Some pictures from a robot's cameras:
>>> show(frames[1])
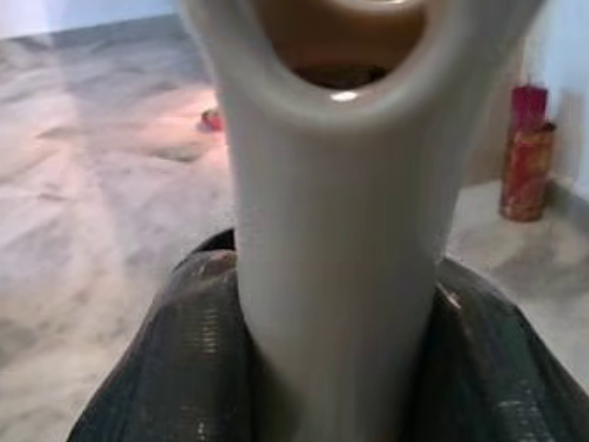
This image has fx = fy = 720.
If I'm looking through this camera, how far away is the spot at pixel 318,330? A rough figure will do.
7 centimeters.
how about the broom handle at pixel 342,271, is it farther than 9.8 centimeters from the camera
Nope.
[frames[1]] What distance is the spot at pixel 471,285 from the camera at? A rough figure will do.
8 centimeters.
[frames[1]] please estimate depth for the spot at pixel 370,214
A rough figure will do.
6 centimeters.
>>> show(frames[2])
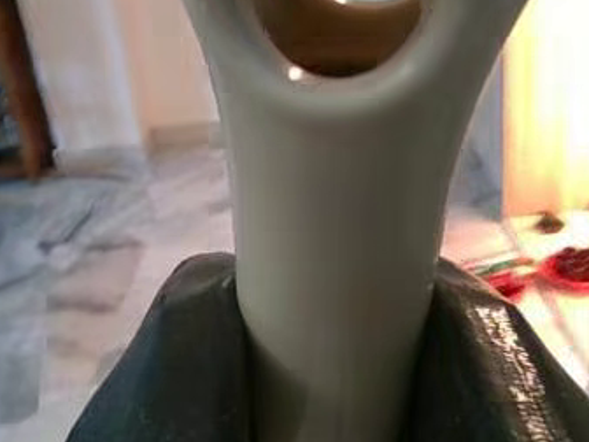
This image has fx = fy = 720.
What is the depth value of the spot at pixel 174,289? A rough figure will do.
8 centimeters.
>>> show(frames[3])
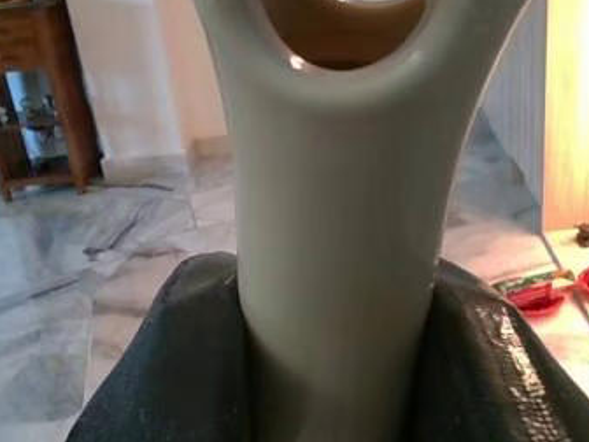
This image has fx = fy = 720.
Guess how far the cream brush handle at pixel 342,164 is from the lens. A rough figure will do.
6 centimeters.
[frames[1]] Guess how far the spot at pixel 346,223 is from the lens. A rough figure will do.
6 centimeters.
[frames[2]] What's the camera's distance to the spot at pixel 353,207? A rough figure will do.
6 centimeters.
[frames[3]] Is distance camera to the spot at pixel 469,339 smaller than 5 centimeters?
Nope.
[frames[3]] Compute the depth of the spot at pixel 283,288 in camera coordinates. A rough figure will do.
7 centimeters.
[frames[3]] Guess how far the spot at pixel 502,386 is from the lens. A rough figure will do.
7 centimeters.
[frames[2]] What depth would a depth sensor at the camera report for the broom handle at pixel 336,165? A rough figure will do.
6 centimeters.
